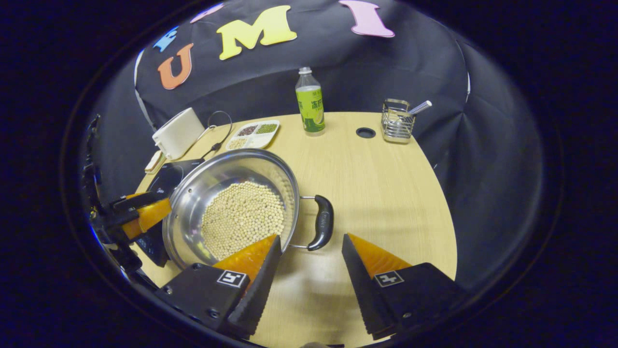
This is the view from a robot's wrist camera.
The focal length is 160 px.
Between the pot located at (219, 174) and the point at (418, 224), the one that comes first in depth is the point at (418, 224).
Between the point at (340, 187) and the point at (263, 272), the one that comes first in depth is the point at (263, 272).
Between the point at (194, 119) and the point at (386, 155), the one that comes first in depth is the point at (386, 155).
